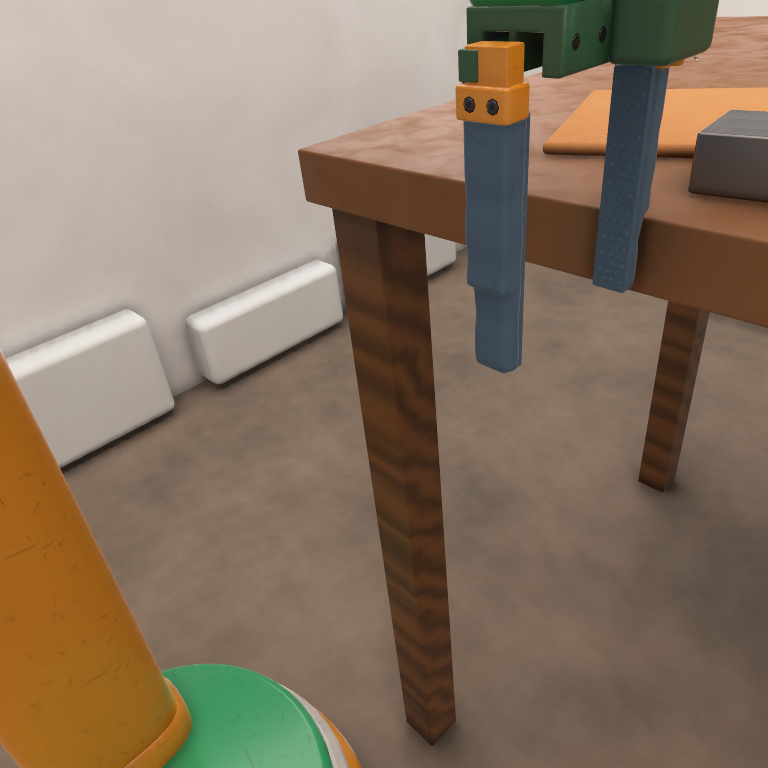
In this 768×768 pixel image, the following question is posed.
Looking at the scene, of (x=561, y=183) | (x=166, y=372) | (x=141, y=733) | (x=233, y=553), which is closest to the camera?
(x=561, y=183)

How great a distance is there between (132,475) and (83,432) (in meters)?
0.151

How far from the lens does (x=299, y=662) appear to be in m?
0.995

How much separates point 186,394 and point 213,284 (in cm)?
29.1

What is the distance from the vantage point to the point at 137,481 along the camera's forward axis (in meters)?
1.390

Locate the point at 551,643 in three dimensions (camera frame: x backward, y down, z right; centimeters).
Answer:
(-98.0, 39.5, 25.5)

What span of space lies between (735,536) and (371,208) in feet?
3.233

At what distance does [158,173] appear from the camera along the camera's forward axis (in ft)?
4.675

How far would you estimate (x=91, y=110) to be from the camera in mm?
1287

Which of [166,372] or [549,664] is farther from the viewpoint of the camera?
[166,372]

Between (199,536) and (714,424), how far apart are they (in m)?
1.080

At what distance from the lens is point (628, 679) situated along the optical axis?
3.026ft

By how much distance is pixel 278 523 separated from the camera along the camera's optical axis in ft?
4.085

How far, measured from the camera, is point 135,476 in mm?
1404

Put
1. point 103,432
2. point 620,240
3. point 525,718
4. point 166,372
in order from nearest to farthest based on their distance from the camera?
point 620,240, point 525,718, point 103,432, point 166,372

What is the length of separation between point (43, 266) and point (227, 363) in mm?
473

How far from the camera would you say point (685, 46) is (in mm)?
202

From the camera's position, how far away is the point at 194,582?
3.757ft

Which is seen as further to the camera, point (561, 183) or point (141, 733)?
point (141, 733)

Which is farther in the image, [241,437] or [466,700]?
[241,437]

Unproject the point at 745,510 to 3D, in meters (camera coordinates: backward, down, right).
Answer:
(-1.159, 0.228, 0.651)

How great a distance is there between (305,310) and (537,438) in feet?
2.403

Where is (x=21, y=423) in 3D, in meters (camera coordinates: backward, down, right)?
(-0.470, 0.029, -0.265)
